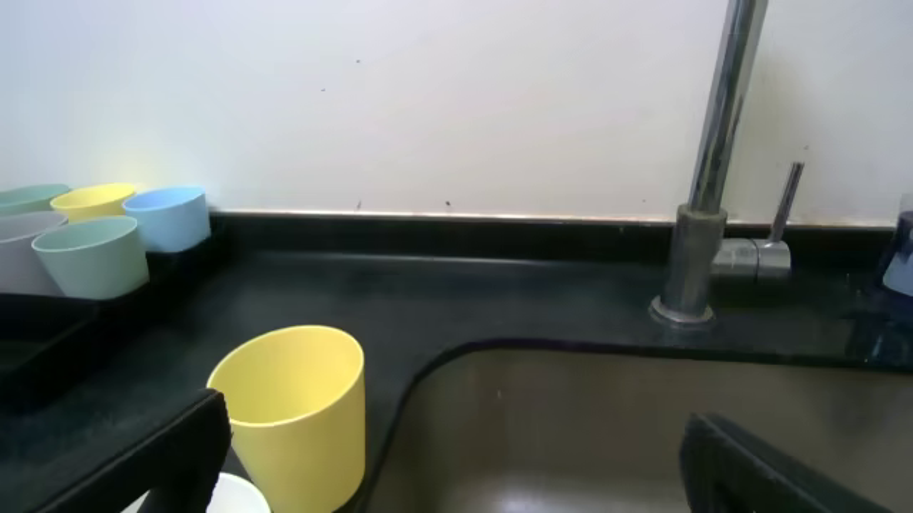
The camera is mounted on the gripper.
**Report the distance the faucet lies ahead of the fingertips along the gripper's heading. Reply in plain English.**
The remaining forward travel before the fingers are even with the faucet is 25.4 centimeters.

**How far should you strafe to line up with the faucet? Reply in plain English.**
Taken left-right from the claw, the faucet is located 19.2 centimeters to the right.

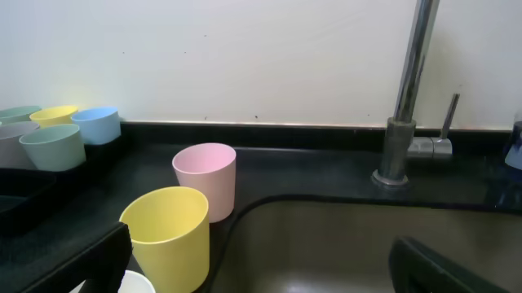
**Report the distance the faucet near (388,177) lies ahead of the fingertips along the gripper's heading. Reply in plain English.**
The remaining forward travel before the fingers are even with the faucet near (388,177) is 25.2 centimeters.

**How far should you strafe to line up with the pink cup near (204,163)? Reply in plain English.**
Taken left-right from the claw, the pink cup near (204,163) is located 7.8 centimeters to the left.

